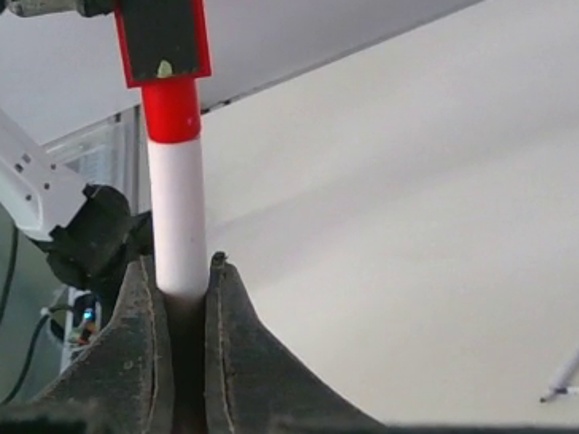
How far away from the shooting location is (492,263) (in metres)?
0.589

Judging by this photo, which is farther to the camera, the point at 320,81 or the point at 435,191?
the point at 320,81

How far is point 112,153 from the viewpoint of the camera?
86.4cm

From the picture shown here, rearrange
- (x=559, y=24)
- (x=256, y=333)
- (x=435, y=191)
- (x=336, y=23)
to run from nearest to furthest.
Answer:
(x=256, y=333) < (x=435, y=191) < (x=559, y=24) < (x=336, y=23)

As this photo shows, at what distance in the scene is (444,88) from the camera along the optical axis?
73.3 centimetres

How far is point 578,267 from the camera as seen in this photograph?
561mm

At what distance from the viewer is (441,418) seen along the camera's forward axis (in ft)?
1.724

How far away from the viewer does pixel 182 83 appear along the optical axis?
114mm

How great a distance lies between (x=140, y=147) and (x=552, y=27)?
0.483 m

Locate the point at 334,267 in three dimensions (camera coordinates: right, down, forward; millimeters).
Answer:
(39, 46, 642)

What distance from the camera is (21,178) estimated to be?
53.6 centimetres

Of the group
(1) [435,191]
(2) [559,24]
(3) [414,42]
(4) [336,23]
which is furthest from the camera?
(4) [336,23]

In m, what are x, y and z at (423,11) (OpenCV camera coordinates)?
(0.163, -0.254, 0.869)

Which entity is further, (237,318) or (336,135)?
(336,135)

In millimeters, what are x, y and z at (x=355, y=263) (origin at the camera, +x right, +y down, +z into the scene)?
(57, 41, 636)

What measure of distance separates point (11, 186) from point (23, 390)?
25.1 centimetres

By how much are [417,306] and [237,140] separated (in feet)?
1.027

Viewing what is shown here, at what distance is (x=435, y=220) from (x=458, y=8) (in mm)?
357

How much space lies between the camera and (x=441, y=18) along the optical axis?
31.68 inches

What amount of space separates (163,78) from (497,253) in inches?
20.48

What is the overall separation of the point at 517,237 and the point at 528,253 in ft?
0.057

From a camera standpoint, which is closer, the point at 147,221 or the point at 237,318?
the point at 237,318

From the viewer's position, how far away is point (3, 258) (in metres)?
0.815
